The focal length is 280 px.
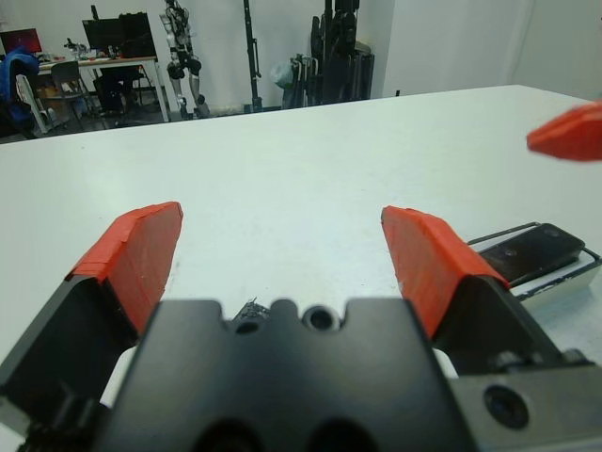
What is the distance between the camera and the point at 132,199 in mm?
296

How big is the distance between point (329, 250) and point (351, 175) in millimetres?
144

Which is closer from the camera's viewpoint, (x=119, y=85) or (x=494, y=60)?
(x=494, y=60)

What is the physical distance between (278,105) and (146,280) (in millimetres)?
3054

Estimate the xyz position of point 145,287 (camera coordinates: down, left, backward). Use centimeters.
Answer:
(1.7, 4.5, -9.2)

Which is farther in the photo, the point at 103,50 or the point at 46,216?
the point at 103,50

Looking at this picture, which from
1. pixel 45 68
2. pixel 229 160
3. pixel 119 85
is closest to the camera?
pixel 229 160

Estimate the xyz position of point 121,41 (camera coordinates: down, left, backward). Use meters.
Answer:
(-1.656, 1.371, -2.378)

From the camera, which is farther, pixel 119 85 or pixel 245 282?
pixel 119 85

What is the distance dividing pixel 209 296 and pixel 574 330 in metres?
0.221

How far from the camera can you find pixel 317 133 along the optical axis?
0.469 m

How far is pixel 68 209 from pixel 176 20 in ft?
7.283

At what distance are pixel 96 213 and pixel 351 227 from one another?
0.243m

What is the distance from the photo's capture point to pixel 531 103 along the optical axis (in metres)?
0.644

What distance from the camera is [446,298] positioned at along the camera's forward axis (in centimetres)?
8.0

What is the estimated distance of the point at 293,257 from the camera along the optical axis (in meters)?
0.217

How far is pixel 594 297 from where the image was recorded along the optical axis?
7.01 inches

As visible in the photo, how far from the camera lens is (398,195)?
0.958 ft

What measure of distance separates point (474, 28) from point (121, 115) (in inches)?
121.89

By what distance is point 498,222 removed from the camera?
9.81 inches

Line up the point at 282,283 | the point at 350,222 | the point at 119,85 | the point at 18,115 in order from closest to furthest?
the point at 282,283
the point at 350,222
the point at 18,115
the point at 119,85

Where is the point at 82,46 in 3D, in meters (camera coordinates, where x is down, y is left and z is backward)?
(-1.726, 1.823, -2.520)

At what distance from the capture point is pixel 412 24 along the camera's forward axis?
6.254ft
